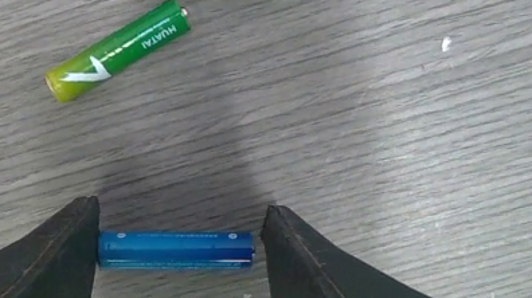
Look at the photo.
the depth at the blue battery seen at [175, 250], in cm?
14.3 cm
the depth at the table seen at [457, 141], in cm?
14.7 cm
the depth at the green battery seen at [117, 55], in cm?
14.4 cm
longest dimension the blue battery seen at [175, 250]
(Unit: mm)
43 mm
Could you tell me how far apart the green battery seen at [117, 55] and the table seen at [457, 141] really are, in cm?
9.8 cm
